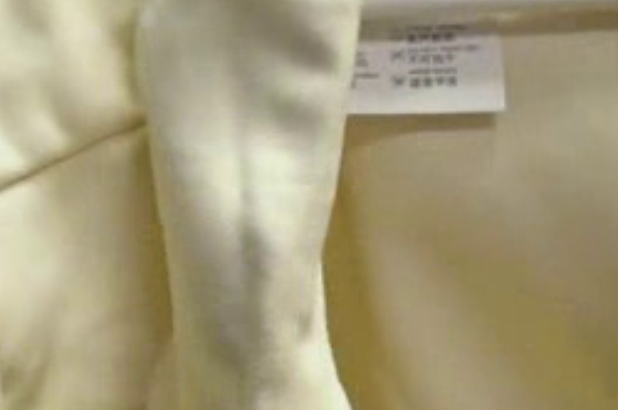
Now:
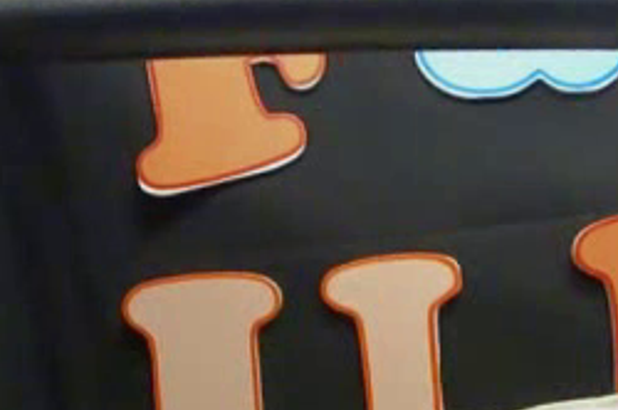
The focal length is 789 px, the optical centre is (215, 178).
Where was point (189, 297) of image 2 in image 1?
out of view
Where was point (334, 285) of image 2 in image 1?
out of view
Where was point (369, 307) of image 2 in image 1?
out of view
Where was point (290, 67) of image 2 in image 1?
out of view
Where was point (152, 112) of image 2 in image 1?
out of view
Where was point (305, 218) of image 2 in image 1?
out of view
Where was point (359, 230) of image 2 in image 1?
out of view
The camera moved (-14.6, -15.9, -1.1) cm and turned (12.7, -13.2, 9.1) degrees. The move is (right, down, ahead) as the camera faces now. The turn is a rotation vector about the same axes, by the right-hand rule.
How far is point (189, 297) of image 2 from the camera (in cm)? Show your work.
In image 1: out of view, so can't triangulate
Depth ≈ 75.3 cm
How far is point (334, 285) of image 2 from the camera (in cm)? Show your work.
In image 1: out of view, so can't triangulate
Depth ≈ 72.9 cm
